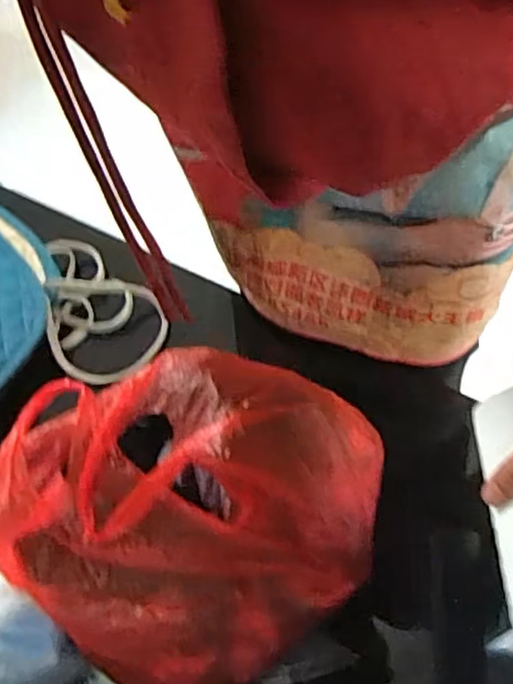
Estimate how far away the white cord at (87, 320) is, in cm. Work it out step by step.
Edge pixels: (90, 244), (90, 386)
Actual span ≈ 16.8 cm
Span in pixels = 386 - 244 = 142 px
Focal length ≈ 630 px
Depth = focal length × actual span / span in pixels = 630 × 16.8 / 142 = 74.5 cm
